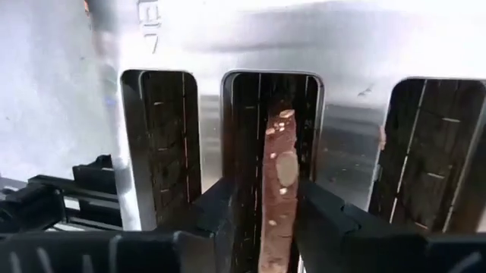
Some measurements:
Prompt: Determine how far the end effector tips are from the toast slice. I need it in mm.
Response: 29 millimeters

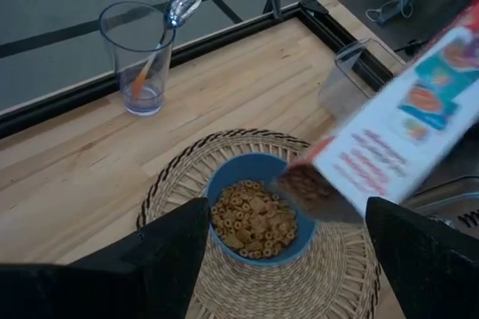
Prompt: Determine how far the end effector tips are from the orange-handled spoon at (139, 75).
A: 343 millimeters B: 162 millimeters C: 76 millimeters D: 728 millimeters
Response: A

